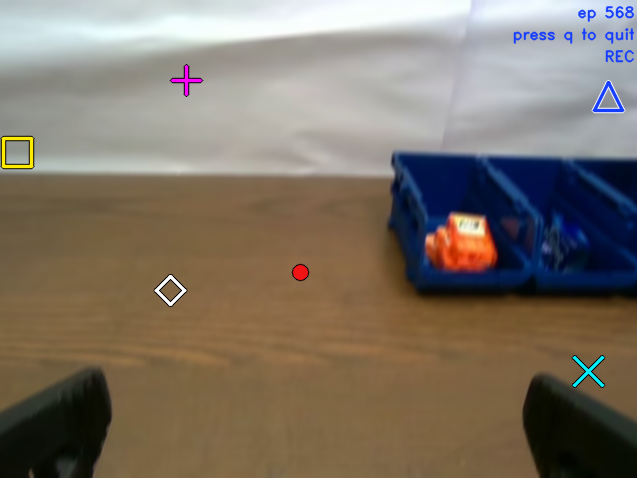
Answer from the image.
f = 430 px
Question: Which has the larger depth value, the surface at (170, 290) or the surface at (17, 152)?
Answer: The surface at (17, 152)

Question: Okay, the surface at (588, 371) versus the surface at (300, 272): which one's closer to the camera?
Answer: The surface at (588, 371)

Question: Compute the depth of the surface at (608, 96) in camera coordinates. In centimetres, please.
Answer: 58.0 cm

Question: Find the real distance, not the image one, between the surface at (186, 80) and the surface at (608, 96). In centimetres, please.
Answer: 55.7 cm

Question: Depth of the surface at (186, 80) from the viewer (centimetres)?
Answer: 54.4 cm

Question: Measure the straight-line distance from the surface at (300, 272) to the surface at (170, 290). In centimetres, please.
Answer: 12.3 cm

